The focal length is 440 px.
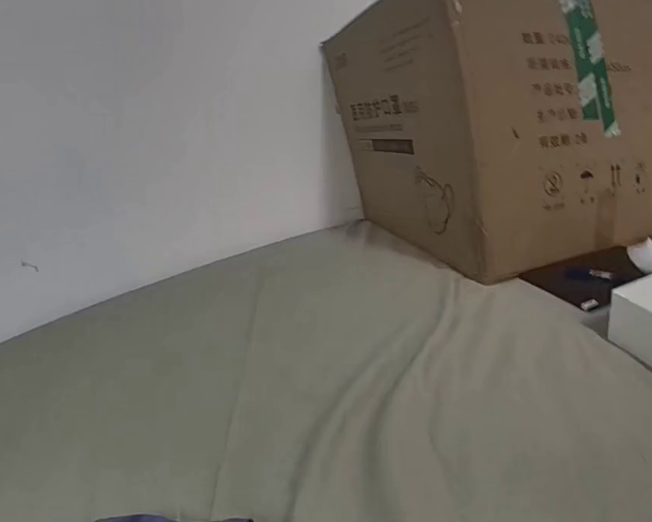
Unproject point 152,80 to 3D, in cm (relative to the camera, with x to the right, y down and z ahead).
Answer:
(-41.6, -47.5, 100.4)

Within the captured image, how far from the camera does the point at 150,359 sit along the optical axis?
25.48 inches

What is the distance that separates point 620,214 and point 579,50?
301mm

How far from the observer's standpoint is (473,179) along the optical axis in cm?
63.9

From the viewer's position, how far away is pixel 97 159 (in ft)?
3.302

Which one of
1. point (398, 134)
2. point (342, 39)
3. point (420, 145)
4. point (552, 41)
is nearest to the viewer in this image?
point (552, 41)

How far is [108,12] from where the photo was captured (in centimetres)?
92.7

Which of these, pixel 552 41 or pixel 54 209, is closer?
pixel 552 41

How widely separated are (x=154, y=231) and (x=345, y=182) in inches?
20.75

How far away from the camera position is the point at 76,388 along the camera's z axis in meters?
0.612

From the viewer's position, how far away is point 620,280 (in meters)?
0.583

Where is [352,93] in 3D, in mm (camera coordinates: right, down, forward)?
(67, -406, 1017)

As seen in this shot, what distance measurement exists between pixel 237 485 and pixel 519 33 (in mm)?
708

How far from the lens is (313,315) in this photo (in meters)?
0.673

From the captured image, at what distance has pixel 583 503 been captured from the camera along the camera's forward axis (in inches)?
10.46

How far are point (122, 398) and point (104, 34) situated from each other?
911 mm

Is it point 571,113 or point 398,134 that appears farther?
point 398,134

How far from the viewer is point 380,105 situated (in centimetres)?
89.1

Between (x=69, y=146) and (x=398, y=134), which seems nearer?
(x=398, y=134)

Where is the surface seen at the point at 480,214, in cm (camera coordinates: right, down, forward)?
(23.4, -7.8, 64.6)

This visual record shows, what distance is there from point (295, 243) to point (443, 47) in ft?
2.111

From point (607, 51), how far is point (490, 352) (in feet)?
1.914

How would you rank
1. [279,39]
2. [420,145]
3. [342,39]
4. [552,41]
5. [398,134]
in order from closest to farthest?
1. [552,41]
2. [420,145]
3. [398,134]
4. [342,39]
5. [279,39]
